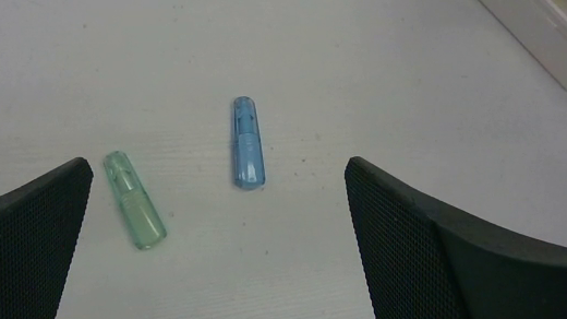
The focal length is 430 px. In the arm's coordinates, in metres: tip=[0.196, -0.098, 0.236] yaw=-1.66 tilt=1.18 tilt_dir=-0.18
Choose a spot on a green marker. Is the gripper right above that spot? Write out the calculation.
Green marker: at (141, 217)
Where the gripper would land: (165, 229)
Error right in the picture: about -0.021 m
Error up in the picture: about 0.009 m
Picture right, in the arm's axes = (cos(yaw), sin(yaw)) = (cos(-1.66), sin(-1.66)) = (-0.089, -0.996)
Picture up, in the arm's axes = (-sin(yaw), cos(yaw)) = (0.996, -0.089)
Move = error right * picture right + error up * picture up = -0.021 * (-0.089, -0.996) + 0.009 * (0.996, -0.089) = (0.011, 0.020) m
Goal = tip + move = (0.196, -0.098) + (0.011, 0.020) = (0.207, -0.078) m
Distance to move = sqrt(0.011^2 + 0.020^2) = 0.023 m
Lined up (within 0.02 m)? 0.023 >= 0.02, so no
